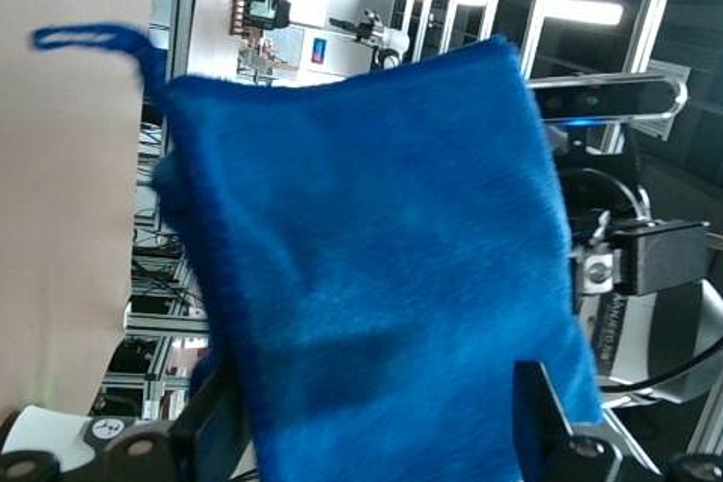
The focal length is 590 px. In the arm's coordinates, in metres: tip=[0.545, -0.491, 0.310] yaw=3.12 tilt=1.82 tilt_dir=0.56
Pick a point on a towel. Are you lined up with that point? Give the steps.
Towel: at (369, 283)
Where the gripper would land if it went straight down: (382, 406)
Offset right in the picture: about 0.022 m, after correcting for the viewing angle (in raw pixels, the point is left of the landing spot)
Offset up in the picture: about -0.029 m, after correcting for the viewing angle (in raw pixels, the point is above the landing spot)
Picture right, in the arm's axes = (cos(yaw), sin(yaw)) = (cos(3.12), sin(3.12)) = (-1.000, 0.022)
Picture up, in the arm's axes = (-sin(yaw), cos(yaw)) = (-0.022, -1.000)
Move = offset right * picture right + offset up * picture up = 0.022 * (-1.000, 0.022) + (-0.029) * (-0.022, -1.000) = (-0.021, 0.029) m
New position = tip + move = (0.545, -0.491) + (-0.021, 0.029) = (0.524, -0.462) m
Length of the move = sqrt((-0.021)^2 + 0.029^2) = 0.036 m
Lined up (within 0.02 m)? 0.036 >= 0.02, so no
